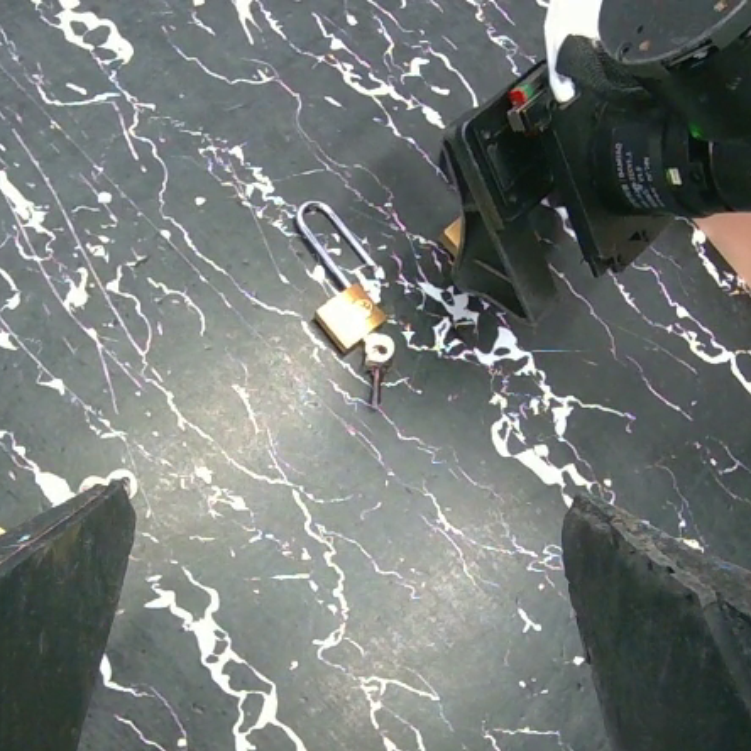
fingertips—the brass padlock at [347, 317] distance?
Approximately 244mm.
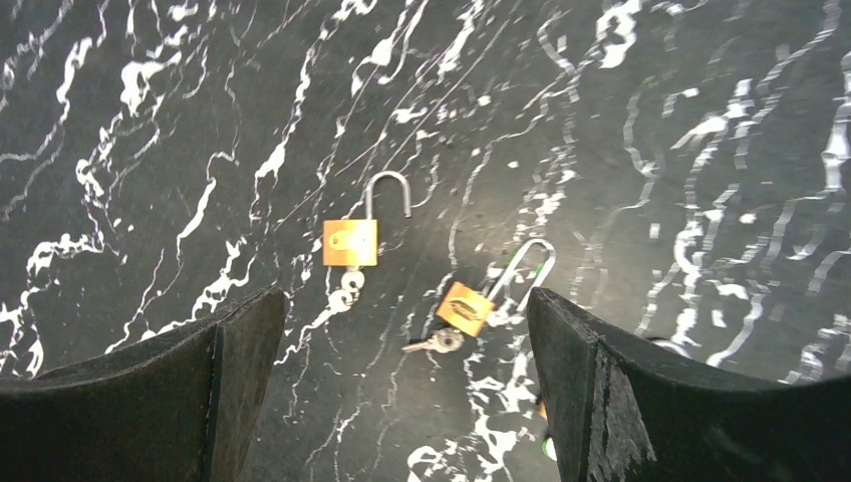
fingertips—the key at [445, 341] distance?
Approximately 150mm.
